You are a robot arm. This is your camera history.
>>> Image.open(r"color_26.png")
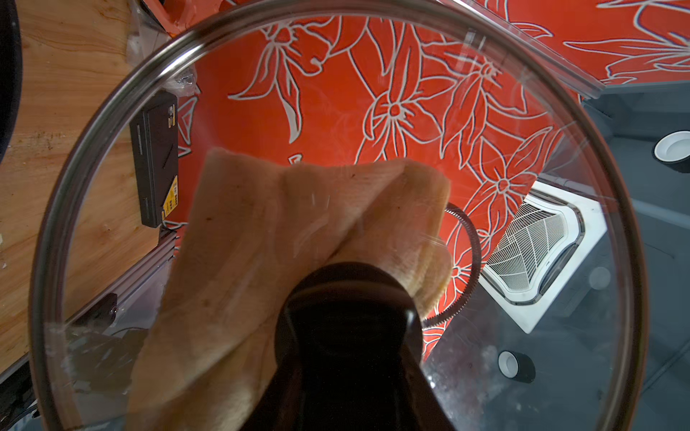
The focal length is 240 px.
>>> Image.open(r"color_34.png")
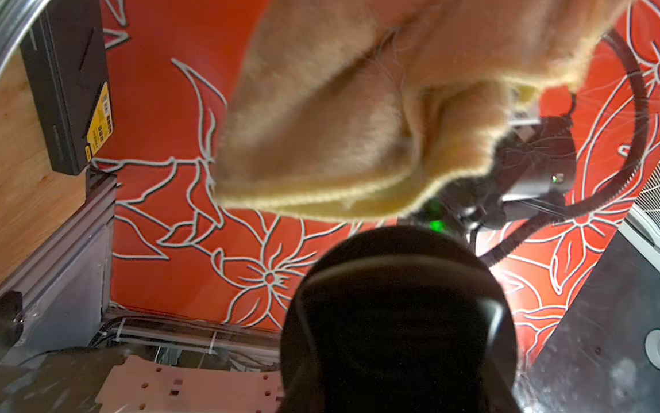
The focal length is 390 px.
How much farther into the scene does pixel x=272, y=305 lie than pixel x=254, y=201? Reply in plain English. Pixel x=272, y=305 is 705 mm farther back.
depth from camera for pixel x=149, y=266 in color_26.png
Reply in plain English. 574 mm.
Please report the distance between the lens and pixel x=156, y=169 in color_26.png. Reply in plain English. The camera is 449 mm from pixel x=156, y=169 in color_26.png.
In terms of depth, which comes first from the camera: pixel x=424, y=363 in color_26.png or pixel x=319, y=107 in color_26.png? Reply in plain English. The closer one is pixel x=319, y=107 in color_26.png.
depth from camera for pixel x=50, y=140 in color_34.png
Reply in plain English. 492 mm from the camera.
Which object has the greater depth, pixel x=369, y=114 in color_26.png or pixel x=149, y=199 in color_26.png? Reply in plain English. Pixel x=369, y=114 in color_26.png lies farther out.
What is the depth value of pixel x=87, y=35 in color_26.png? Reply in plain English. Its depth is about 282 mm.
